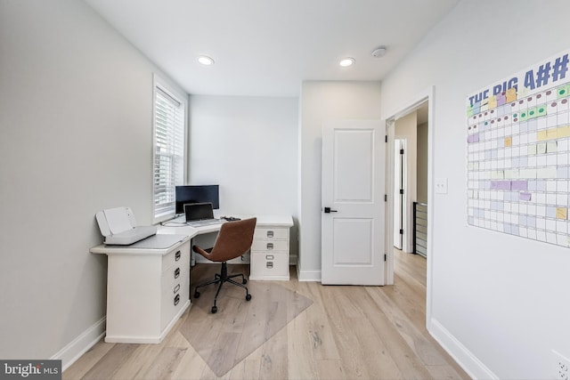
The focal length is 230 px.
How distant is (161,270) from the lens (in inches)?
68.8

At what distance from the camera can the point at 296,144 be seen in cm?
348

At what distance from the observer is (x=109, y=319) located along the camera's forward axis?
1.76 metres

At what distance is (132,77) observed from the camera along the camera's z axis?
2139 mm

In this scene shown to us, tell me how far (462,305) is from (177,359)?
2020 millimetres

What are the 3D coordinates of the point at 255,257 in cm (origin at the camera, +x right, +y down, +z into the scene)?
(-38, 86, 289)

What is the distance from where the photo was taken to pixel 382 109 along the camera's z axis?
2.79 m

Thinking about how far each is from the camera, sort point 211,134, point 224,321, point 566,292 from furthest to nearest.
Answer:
1. point 211,134
2. point 224,321
3. point 566,292

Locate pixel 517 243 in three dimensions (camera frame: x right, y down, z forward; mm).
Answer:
(1243, 286, 1213)

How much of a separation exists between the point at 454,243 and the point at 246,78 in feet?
8.99

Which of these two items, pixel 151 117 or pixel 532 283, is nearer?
pixel 532 283

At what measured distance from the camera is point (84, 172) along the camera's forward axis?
1654 mm

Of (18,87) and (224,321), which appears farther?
(224,321)

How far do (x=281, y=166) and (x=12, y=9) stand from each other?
273 cm

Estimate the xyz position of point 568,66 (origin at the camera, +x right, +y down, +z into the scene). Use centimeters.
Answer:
(124, -54, 99)

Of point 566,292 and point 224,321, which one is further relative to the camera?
point 224,321

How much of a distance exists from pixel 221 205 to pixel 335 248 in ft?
5.94

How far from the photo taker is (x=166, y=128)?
2.90m

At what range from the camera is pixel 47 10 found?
4.57 ft

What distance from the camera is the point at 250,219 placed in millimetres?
2404

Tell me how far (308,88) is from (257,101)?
938 millimetres

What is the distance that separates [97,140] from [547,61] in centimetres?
280

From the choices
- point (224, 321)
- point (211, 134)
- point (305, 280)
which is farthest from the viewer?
point (211, 134)
